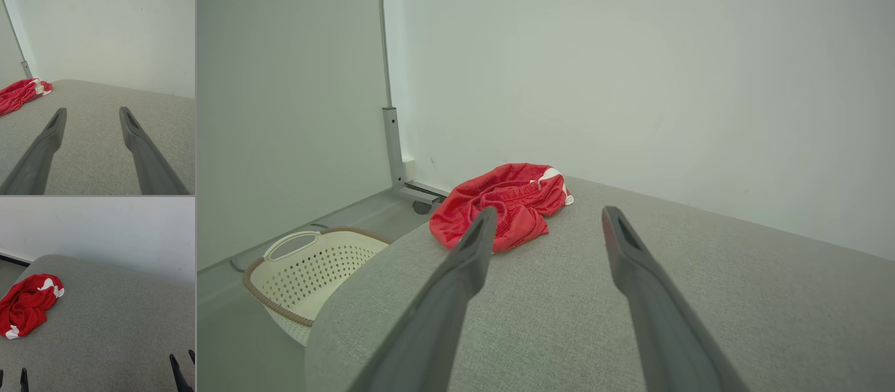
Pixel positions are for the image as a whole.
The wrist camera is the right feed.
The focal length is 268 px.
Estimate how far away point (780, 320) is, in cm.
24.6
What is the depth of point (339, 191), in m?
0.809
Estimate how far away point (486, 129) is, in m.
0.863
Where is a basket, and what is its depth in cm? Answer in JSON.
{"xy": [301, 272], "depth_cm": 60.4}
